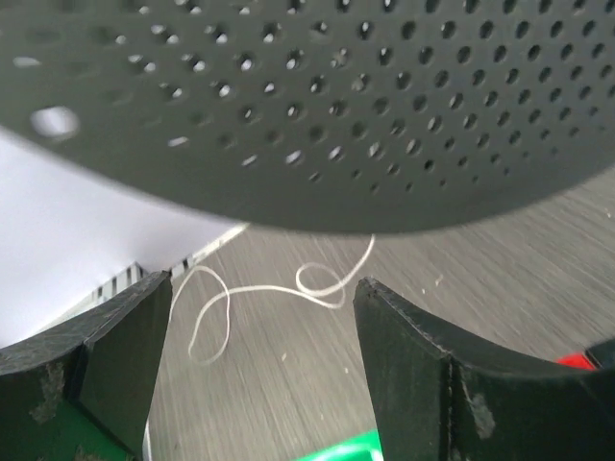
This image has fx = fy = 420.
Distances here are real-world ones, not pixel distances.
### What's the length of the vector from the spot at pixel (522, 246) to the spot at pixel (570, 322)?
~0.080m

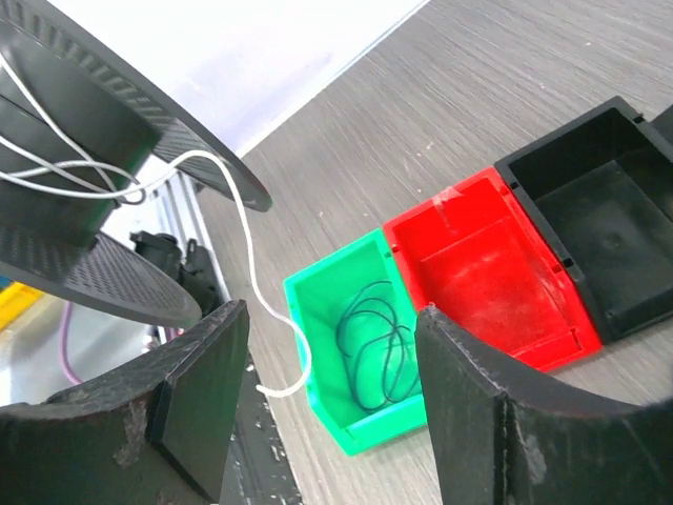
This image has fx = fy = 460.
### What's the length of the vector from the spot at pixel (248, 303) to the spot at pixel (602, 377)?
~0.414m

